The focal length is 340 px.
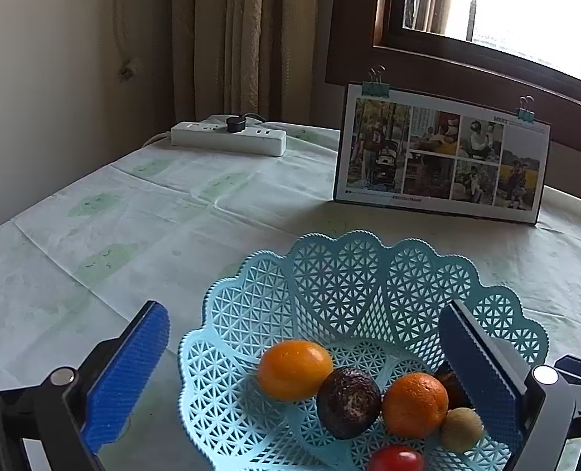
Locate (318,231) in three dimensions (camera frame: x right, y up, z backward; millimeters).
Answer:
(29, 4, -358)

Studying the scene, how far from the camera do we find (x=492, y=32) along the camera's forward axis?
0.726 metres

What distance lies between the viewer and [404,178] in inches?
15.60

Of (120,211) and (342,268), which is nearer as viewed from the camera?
(342,268)

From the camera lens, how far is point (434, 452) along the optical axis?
16.3 centimetres

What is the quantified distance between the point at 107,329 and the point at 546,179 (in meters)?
0.902

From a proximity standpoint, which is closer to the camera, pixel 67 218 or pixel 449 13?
pixel 67 218

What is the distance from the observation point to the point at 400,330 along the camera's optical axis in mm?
242

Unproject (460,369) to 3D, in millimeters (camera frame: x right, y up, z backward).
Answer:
(52, -43, -91)

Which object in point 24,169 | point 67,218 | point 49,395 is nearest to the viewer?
point 49,395

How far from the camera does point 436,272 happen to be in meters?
0.242

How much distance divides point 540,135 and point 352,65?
0.552 meters

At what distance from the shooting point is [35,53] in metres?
0.474

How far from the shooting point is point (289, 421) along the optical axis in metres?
0.185

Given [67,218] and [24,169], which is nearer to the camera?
[67,218]

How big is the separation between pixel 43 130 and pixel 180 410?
0.709 meters

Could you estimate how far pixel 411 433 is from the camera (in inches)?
6.23

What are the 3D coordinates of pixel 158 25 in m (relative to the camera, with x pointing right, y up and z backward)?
(-0.345, 0.530, -0.711)

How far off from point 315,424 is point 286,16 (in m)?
0.787

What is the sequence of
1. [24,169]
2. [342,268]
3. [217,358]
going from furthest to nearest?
[24,169] → [342,268] → [217,358]

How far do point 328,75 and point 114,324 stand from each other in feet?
2.640

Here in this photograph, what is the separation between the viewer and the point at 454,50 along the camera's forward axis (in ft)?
2.409

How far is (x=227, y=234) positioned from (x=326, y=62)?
668 millimetres
